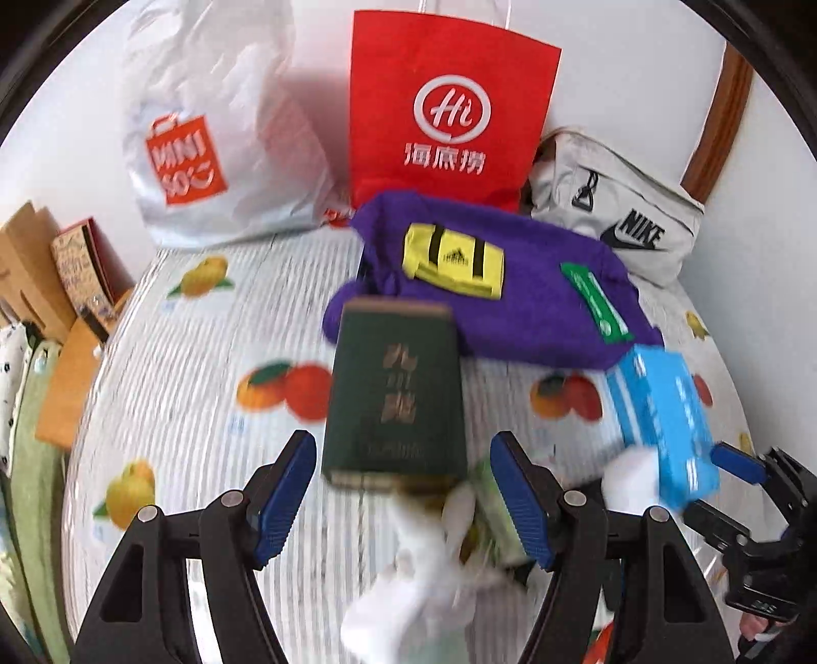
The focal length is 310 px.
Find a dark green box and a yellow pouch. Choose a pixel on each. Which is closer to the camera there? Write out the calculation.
Dark green box: pixel (394, 393), depth ≈ 17.6 cm
Yellow pouch: pixel (455, 261), depth ≈ 31.0 cm
Depths: 17.6 < 31.0
Closer: dark green box
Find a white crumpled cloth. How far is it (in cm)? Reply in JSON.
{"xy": [409, 572], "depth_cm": 14.0}
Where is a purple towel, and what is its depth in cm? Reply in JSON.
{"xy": [511, 312], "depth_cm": 29.9}
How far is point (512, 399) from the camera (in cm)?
25.3
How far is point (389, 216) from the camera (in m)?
0.342
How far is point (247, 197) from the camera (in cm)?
26.2
